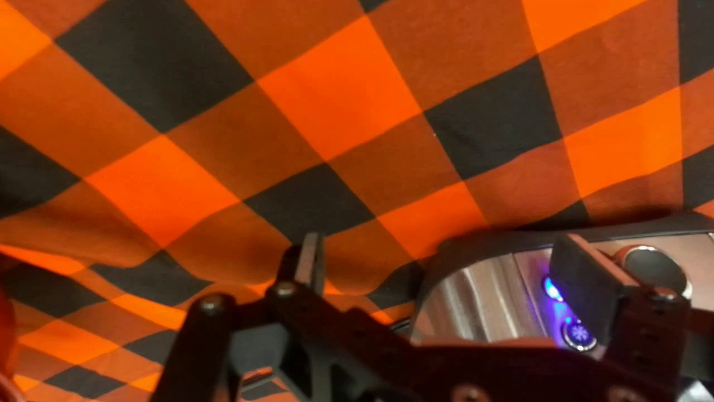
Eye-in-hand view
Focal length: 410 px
Q: Determine whether the lit blue light located at <554, 290> is positioned at a distance of less than 3 inches from the camera.
A: No
Q: quick check: pixel <565, 383> or pixel <80, 259> closer to cam?
A: Pixel <565, 383>
Q: I'd like the distance from the camera to pixel <570, 207>. Answer in inches. A rough figure will do.
A: 7 inches
Q: I want to know how far pixel <402, 61> is from the camera. Answer in inches. A rough figure will do.
A: 5 inches
Q: I'd like the distance from the camera to pixel <529, 172>. Answer in inches. A rough figure will do.
A: 6 inches
Q: Straight-line distance, the lit blue light located at <554, 290> to pixel <402, 61> (inches)? A rough figure will do.
A: 4 inches
Q: Find the depth of pixel <104, 199>. Answer in inches. A rough figure will do.
A: 6 inches
